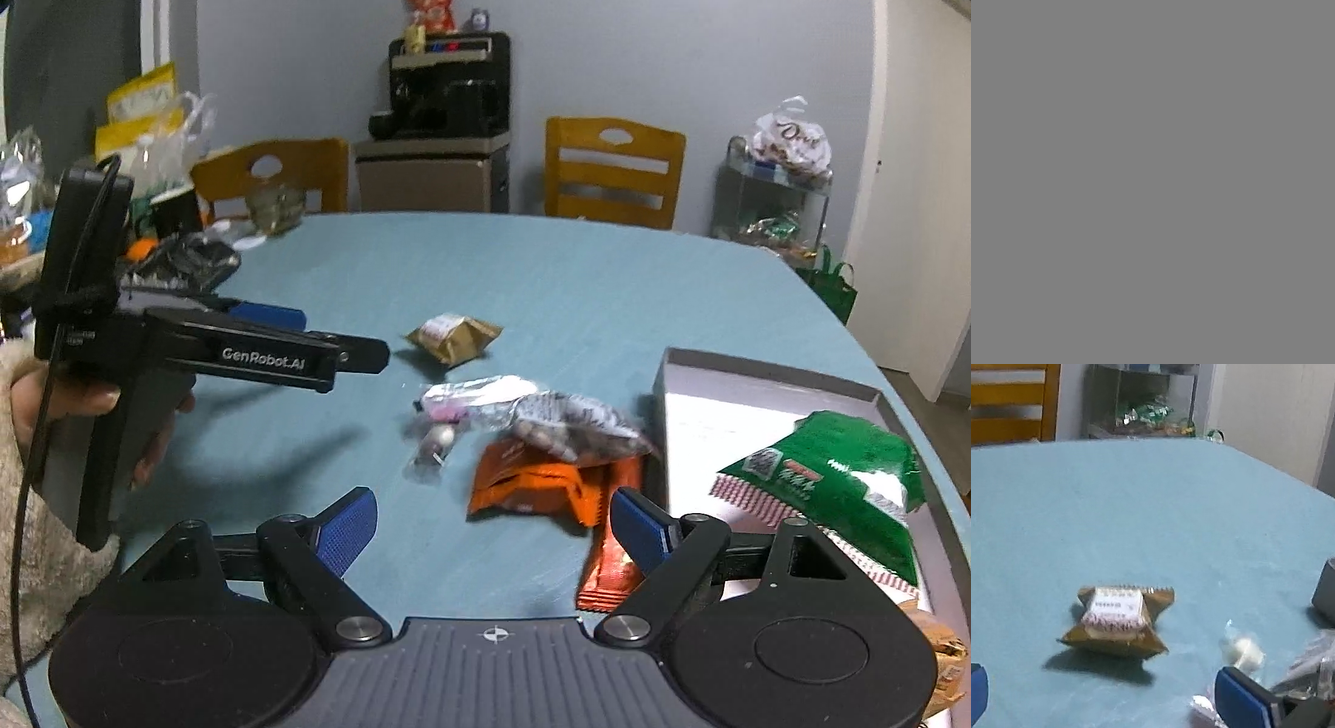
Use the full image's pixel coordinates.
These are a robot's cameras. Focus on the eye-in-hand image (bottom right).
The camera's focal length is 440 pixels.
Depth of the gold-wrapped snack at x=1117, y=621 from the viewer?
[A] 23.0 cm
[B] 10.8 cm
[A] 23.0 cm
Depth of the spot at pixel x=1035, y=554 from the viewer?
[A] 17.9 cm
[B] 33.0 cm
[B] 33.0 cm
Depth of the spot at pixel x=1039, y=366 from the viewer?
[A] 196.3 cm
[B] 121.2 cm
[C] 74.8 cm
[B] 121.2 cm
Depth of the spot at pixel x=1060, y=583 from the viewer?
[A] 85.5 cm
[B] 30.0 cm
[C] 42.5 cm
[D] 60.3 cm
[B] 30.0 cm
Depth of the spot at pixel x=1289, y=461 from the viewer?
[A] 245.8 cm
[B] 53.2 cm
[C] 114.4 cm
[A] 245.8 cm
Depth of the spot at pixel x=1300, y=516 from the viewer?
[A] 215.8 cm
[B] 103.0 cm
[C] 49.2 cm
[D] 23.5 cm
[C] 49.2 cm
